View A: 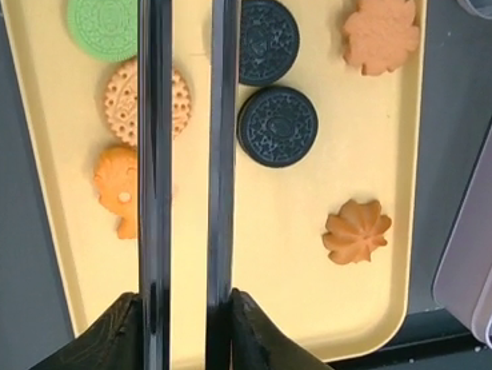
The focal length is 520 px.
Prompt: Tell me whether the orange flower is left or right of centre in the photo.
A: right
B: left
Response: A

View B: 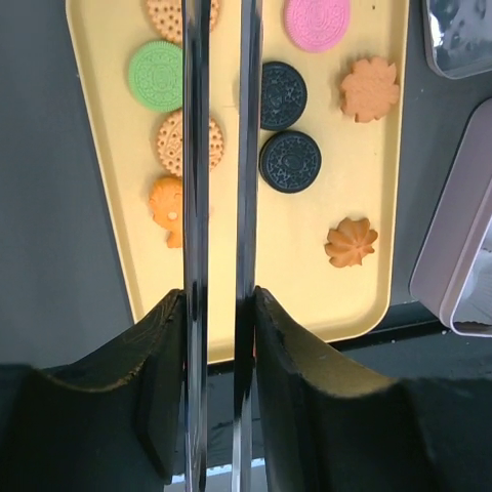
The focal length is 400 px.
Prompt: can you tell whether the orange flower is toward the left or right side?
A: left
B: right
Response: B

